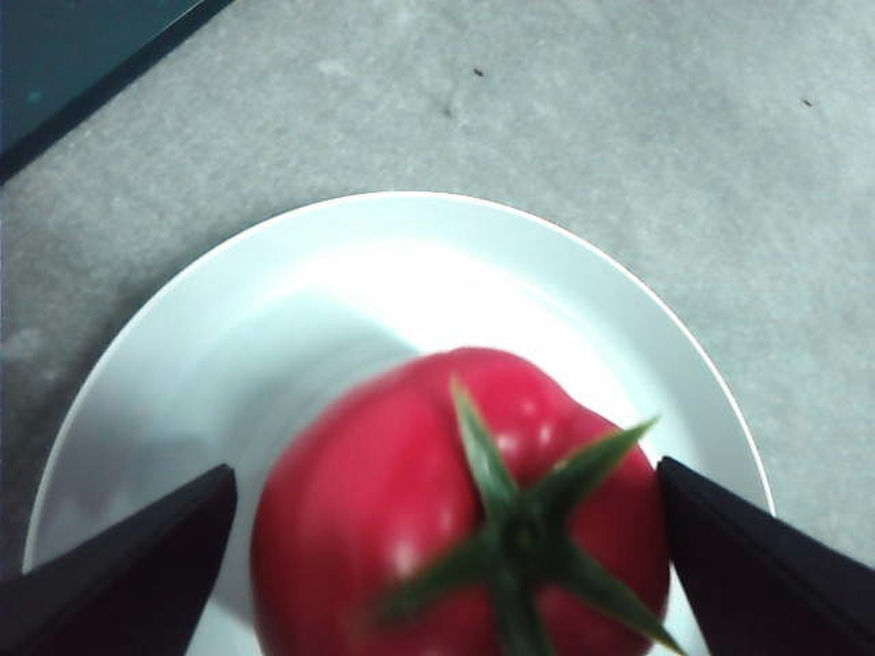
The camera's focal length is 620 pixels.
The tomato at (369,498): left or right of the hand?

left

